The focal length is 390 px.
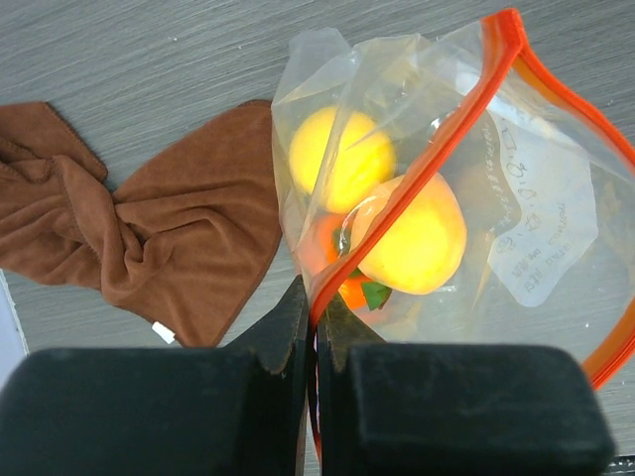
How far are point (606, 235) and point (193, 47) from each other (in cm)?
41.5

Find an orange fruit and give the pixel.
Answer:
(418,235)

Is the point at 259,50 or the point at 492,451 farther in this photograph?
the point at 259,50

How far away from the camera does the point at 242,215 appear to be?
0.377m

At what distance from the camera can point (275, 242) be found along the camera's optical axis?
379mm

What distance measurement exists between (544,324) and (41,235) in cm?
50.8

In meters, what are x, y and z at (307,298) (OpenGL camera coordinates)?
(-0.003, -0.018, -0.118)

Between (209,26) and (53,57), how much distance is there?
17.4cm

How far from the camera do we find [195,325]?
16.02 inches

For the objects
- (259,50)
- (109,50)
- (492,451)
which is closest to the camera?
(492,451)

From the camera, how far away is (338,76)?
35.1 cm

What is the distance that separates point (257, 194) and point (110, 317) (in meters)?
0.221

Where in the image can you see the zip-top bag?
[541,203]

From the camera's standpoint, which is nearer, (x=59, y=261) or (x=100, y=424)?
(x=100, y=424)

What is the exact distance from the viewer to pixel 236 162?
37.2 cm

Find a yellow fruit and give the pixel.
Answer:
[340, 159]

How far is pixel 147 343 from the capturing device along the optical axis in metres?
0.423

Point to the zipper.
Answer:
(447,149)

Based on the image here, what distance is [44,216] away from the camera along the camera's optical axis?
39.3cm

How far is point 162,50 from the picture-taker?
37.4 centimetres

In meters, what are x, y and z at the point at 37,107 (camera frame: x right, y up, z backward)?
(-0.290, 0.136, -0.397)

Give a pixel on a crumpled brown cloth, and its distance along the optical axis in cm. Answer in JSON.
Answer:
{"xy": [148, 248], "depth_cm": 37.8}
